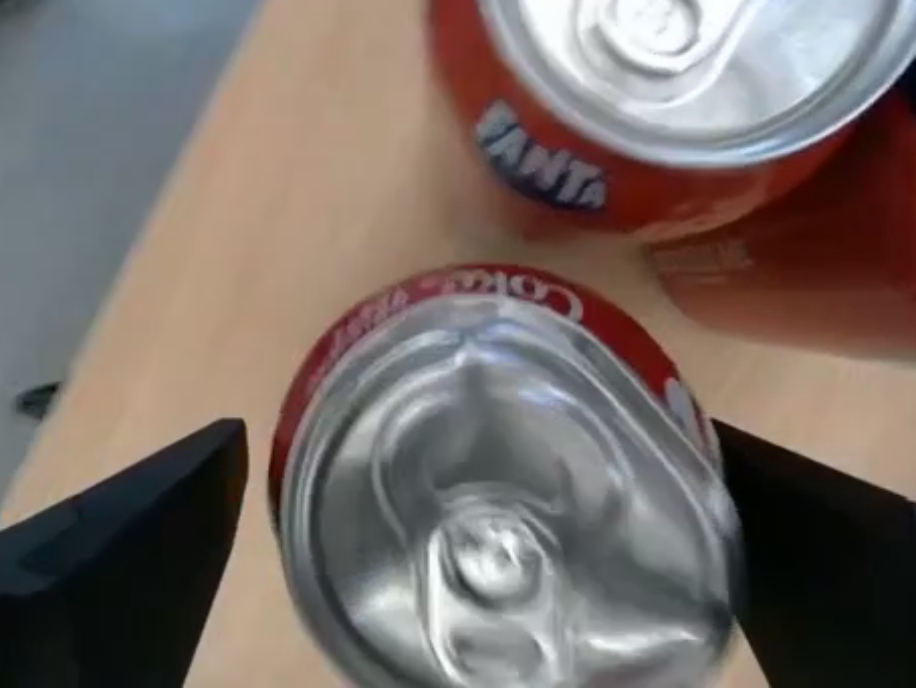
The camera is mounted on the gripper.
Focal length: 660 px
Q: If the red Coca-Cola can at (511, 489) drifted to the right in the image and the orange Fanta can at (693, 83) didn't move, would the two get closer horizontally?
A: Yes
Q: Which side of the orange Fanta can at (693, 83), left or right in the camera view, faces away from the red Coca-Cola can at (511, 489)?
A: Right
